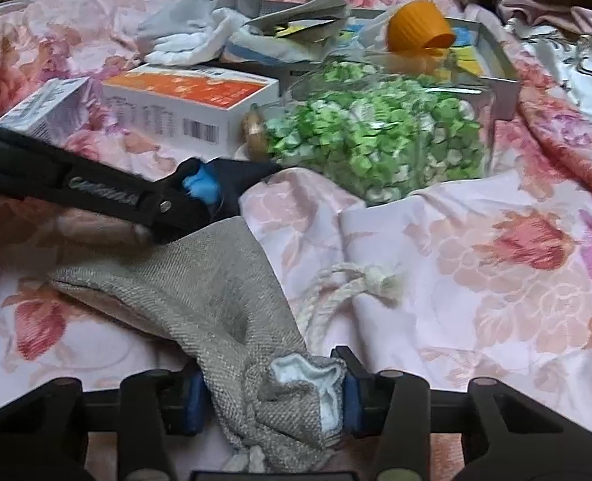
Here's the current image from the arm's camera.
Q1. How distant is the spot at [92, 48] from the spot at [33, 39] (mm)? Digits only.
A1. 97

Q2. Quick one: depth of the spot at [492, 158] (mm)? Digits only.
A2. 277

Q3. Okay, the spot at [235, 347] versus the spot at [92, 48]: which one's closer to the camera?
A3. spot at [235, 347]

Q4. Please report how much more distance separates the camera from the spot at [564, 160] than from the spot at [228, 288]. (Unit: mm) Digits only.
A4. 127

